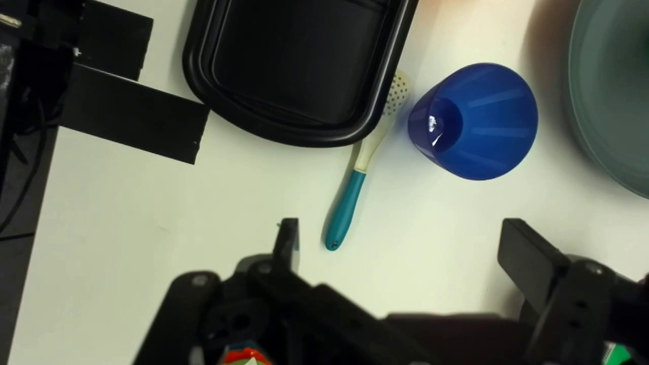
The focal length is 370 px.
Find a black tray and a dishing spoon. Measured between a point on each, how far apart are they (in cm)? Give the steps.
Black tray: at (298, 61), depth ~ 30.6 cm
Dishing spoon: at (347, 207), depth ~ 32.2 cm
Gap across the image ~ 12.8 cm
Depth gap = 32.2 - 30.6 = 1.6 cm
Distance = sqrt(gap across the image**2 + depth gap**2) = sqrt(12.8**2 + 1.6**2) = 12.9 cm
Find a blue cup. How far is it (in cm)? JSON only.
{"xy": [487, 126], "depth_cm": 30.0}
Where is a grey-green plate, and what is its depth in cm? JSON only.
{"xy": [615, 90], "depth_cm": 35.0}
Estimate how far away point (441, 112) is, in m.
0.329
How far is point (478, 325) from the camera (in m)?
0.093
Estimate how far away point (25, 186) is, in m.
0.324
